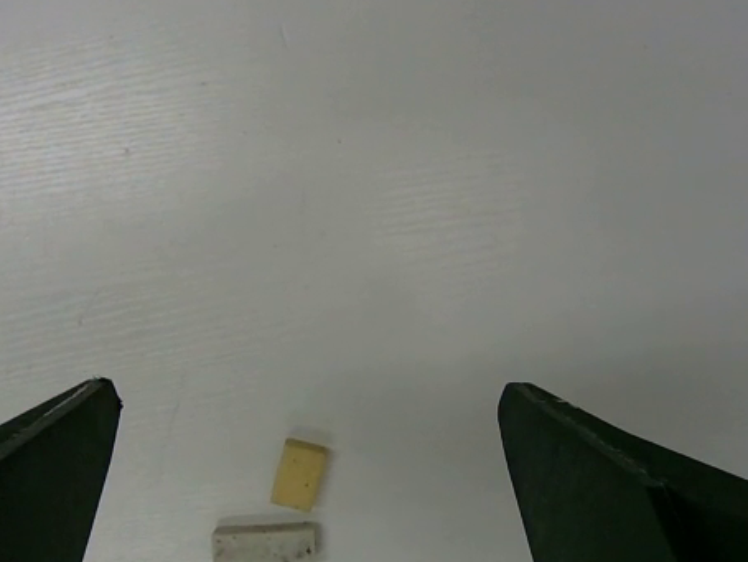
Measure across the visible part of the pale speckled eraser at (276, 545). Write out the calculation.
True size ≈ 5.3 cm
Endpoints: (212, 549), (315, 544)
Size in the image = sqrt((315 - 212)^2 + (549 - 544)^2) = 103 px
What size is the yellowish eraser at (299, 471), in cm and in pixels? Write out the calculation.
True size ≈ 3.4 cm
Endpoints: (291, 506), (307, 444)
Size in the image = sqrt((307 - 291)^2 + (506 - 444)^2) = 64 px
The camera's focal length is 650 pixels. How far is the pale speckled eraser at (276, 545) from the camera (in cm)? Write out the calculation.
Depth = focal length * true size / size in the image = 650 * 5.3 / 103 = 33.4 cm
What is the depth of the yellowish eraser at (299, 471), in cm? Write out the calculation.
Depth = focal length * true size / size in the image = 650 * 3.4 / 64 = 34.5 cm
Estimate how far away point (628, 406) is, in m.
0.329
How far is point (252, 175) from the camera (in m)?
0.322
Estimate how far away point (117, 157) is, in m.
0.323
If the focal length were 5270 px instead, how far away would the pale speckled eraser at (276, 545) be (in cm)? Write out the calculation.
Depth = focal length * true size / size in the image = 5270 * 5.3 / 103 = 271.2 cm
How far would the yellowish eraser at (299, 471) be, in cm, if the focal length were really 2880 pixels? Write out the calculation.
Depth = focal length * true size / size in the image = 2880 * 3.4 / 64 = 153.0 cm
